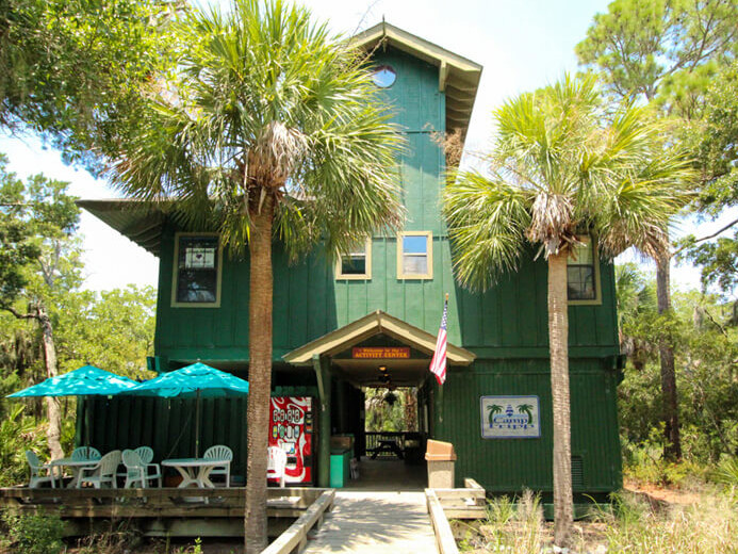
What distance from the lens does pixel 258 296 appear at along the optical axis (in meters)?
9.60

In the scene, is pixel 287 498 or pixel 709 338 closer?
pixel 287 498

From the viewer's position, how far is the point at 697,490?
11.1 m

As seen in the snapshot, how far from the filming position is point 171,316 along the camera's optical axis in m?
14.2

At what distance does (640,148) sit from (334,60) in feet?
18.2

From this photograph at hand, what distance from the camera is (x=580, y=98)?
11.3 metres

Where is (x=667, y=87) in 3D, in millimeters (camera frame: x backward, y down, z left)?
(-20353, -6047, -9537)

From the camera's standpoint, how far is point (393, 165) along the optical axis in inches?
408

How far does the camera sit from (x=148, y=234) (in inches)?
613

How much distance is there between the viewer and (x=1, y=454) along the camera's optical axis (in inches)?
610

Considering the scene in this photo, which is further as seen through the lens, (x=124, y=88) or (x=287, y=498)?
(x=287, y=498)

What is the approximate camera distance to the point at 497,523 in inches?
341

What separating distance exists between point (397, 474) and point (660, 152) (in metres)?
9.75

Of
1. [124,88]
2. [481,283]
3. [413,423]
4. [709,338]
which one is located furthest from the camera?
[413,423]

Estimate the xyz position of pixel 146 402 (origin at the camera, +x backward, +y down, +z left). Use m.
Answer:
(-14.05, 2.71, 4.82)

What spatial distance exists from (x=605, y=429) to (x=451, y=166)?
6.62 metres

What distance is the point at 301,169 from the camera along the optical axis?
388 inches

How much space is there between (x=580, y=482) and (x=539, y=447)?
110 centimetres

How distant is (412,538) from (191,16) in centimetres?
793

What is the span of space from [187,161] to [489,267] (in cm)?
636

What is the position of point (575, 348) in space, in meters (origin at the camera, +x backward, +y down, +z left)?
(-13.75, 1.55, -4.45)

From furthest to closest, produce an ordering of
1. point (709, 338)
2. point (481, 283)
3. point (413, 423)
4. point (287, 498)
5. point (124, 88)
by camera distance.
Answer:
point (413, 423) > point (709, 338) > point (481, 283) > point (287, 498) > point (124, 88)

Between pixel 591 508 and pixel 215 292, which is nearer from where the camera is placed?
pixel 591 508
